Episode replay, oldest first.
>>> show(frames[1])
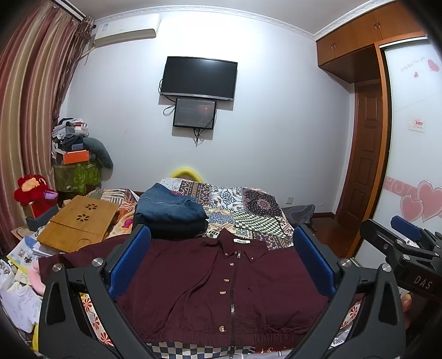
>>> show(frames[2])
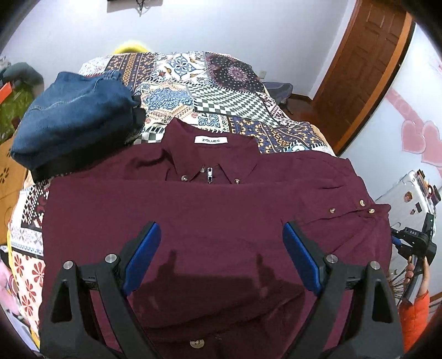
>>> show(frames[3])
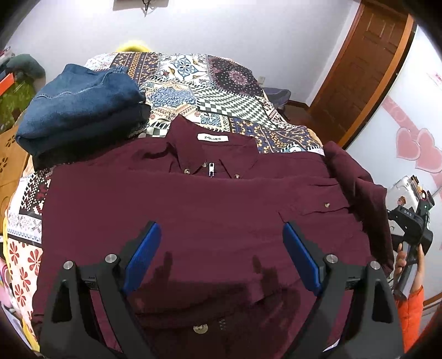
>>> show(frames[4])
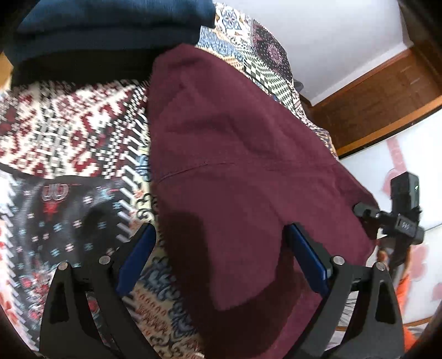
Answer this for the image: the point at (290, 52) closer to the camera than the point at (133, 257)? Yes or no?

no

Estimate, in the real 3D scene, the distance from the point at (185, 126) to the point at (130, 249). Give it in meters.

Going straight from the point at (185, 126) to the point at (130, 249) covers 0.09 meters.

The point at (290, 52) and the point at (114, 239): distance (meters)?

The estimated distance from the point at (114, 239) to the point at (290, 52) is 1.82 meters.

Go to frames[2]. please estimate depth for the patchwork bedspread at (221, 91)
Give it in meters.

The patchwork bedspread at (221, 91) appears at a camera distance of 0.51 meters.

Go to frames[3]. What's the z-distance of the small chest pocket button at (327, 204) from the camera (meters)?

The distance from the camera to the small chest pocket button at (327, 204) is 0.24 meters.

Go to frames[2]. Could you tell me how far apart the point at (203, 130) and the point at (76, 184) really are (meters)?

The point at (203, 130) and the point at (76, 184) sit about 0.26 meters from each other.

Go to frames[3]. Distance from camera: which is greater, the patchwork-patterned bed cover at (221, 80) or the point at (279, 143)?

Comparing how far the patchwork-patterned bed cover at (221, 80) and the point at (279, 143) are from the camera, the farther is the patchwork-patterned bed cover at (221, 80).

